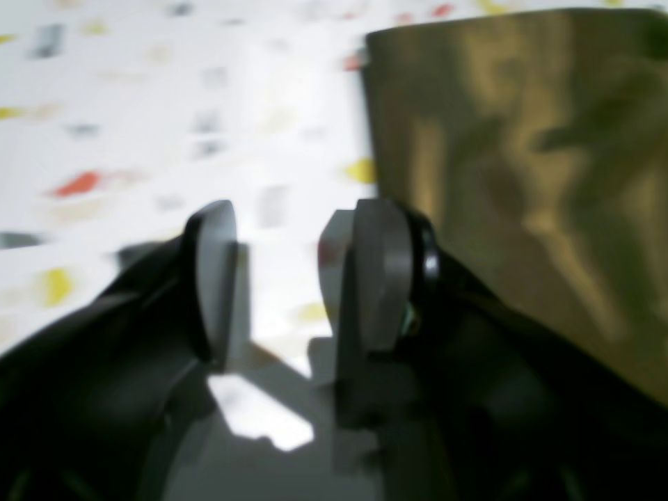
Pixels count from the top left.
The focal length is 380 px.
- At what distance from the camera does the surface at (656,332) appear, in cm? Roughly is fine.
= 12
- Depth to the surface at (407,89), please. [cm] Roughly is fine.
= 13
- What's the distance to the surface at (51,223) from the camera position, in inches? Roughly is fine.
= 4
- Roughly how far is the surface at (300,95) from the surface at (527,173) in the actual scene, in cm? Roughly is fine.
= 8
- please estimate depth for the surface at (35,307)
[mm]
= 97
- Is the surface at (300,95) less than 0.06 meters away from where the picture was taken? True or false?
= false
